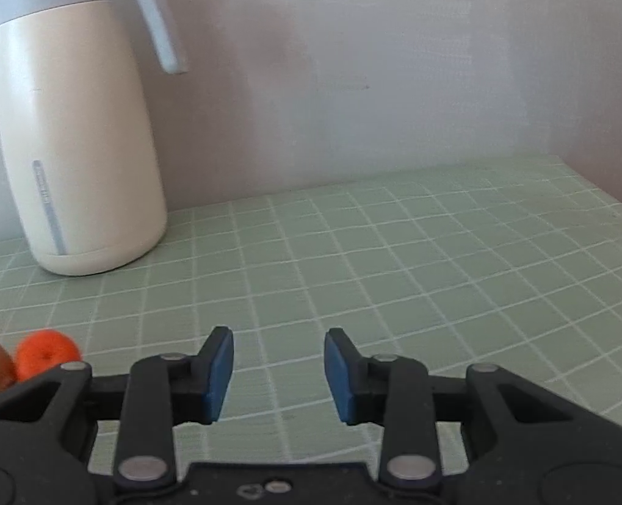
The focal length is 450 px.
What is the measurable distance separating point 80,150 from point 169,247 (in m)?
0.113

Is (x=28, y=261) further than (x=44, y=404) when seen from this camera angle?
Yes

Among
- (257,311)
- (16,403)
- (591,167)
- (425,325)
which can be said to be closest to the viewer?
(16,403)

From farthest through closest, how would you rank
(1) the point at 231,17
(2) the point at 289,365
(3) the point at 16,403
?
(1) the point at 231,17, (2) the point at 289,365, (3) the point at 16,403

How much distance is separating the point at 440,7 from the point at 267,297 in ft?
1.168

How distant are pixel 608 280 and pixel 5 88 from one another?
0.465 metres

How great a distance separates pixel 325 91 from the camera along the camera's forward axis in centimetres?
43.9

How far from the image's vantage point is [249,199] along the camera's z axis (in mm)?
442

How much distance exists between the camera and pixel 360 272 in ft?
1.043

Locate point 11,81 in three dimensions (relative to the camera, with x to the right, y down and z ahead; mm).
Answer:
(-219, -125, 265)

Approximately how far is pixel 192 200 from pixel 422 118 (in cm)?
26.3

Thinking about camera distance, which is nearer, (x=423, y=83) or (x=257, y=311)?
(x=257, y=311)

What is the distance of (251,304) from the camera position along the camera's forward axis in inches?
11.47

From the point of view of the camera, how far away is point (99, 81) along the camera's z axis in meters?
0.284

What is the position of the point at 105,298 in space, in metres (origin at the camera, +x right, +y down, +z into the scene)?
(-0.147, 0.034, 0.303)

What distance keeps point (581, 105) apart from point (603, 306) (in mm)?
383

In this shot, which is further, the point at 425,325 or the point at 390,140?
the point at 390,140

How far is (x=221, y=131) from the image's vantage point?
43.5cm

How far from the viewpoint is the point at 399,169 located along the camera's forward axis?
1.629 feet

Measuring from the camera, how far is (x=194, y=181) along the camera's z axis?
17.79 inches

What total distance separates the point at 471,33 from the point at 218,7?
27.3 centimetres

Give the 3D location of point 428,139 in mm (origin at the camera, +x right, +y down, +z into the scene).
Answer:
(133, -124, 486)

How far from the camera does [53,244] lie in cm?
31.1
